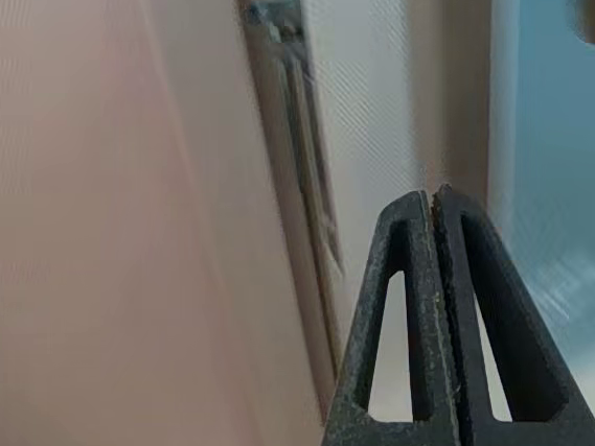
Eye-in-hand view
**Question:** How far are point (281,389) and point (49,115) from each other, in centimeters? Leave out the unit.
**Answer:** 18.1

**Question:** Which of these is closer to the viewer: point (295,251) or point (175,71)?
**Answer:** point (175,71)

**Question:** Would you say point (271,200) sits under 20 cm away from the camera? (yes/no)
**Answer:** no

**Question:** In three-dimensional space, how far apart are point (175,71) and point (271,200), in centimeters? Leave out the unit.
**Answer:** 6.8

